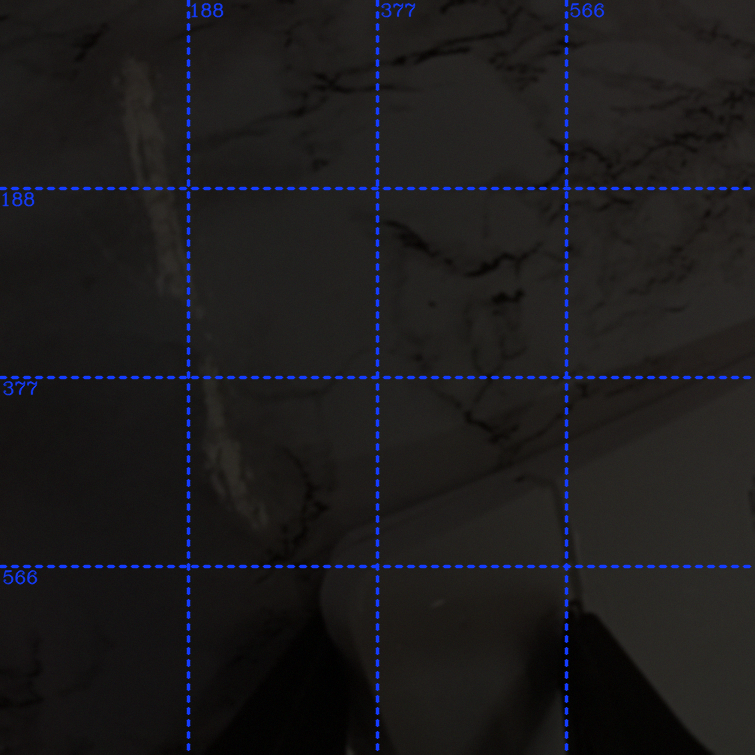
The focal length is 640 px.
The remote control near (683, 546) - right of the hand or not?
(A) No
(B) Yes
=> (B) Yes
